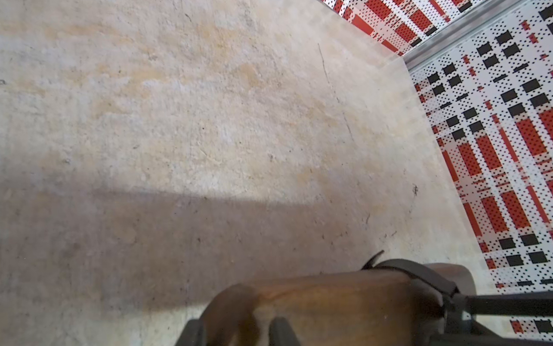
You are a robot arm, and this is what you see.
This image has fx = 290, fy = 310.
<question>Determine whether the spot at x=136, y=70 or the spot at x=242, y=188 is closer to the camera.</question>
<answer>spot at x=136, y=70</answer>
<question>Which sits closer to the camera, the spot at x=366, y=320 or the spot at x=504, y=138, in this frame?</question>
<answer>spot at x=366, y=320</answer>
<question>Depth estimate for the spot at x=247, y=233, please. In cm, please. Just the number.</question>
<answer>22.3</answer>
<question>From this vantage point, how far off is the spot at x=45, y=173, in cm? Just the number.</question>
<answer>13.9</answer>
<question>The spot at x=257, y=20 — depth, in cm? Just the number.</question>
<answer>34.1</answer>
